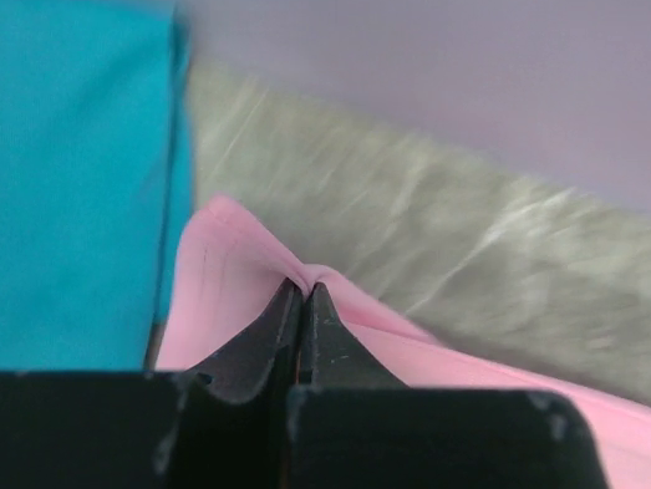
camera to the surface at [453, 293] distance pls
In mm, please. 298
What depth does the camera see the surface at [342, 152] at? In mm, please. 281
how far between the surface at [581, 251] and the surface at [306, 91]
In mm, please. 210
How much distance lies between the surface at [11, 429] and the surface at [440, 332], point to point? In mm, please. 281
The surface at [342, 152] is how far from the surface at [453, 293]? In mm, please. 108
